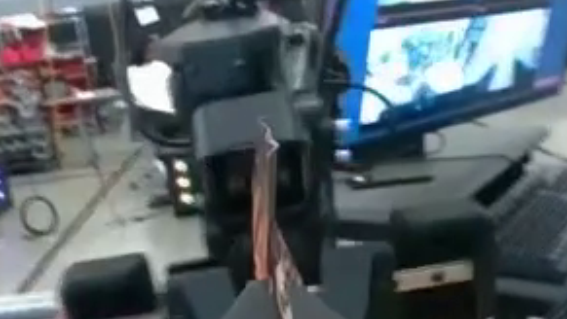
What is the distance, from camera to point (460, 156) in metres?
1.194

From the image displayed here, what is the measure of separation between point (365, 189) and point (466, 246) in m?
0.790

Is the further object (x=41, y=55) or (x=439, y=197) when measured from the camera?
(x=41, y=55)

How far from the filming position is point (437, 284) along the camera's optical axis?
27.7 centimetres

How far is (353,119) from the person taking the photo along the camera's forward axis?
96.1cm

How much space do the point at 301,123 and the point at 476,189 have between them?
2.694ft

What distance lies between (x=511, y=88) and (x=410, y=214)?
40.19 inches

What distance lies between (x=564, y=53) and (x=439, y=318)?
3.783 ft

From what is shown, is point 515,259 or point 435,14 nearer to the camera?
point 515,259

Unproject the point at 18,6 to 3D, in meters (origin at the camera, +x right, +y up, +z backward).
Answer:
(-2.098, 1.210, -4.884)

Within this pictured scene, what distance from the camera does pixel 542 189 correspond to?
1095 mm

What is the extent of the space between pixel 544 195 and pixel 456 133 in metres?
0.302

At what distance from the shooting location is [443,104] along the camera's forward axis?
1090mm

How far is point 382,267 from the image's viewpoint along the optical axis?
0.257 meters

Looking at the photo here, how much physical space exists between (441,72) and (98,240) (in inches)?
132.48

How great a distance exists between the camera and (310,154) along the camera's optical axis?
0.265 m

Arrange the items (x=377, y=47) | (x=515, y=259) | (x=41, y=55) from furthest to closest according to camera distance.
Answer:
(x=41, y=55) > (x=377, y=47) > (x=515, y=259)

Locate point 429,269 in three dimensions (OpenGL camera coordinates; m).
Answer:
(0.061, -0.047, -0.274)

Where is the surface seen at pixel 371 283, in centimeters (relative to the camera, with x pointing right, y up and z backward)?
(3.4, -4.9, -25.2)

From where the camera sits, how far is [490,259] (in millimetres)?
275

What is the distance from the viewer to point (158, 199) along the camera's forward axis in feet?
15.594

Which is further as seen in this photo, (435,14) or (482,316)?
(435,14)

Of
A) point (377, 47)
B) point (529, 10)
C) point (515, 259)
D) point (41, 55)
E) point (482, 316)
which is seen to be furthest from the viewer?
point (41, 55)
